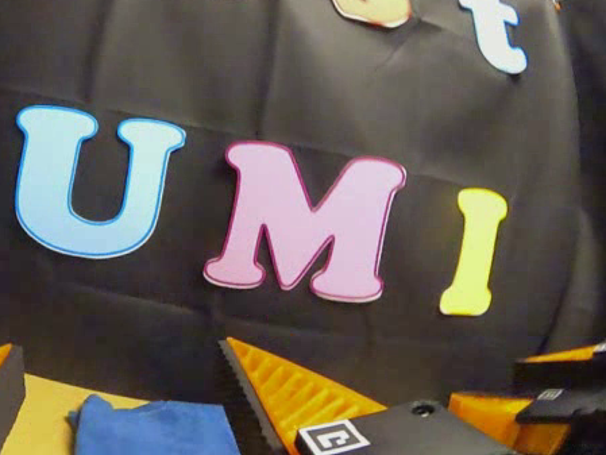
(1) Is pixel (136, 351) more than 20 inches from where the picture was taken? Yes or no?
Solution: Yes.
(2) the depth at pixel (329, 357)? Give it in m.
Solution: Pixel (329, 357) sits about 0.857 metres away.
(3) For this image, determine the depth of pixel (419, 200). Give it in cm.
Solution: Around 88.1 centimetres.
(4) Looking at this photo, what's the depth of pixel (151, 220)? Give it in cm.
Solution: Pixel (151, 220) sits about 76.1 centimetres away.
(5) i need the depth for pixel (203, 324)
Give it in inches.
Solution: The camera is 31.5 inches from pixel (203, 324).
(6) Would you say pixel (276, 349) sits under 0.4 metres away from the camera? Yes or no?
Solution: No.
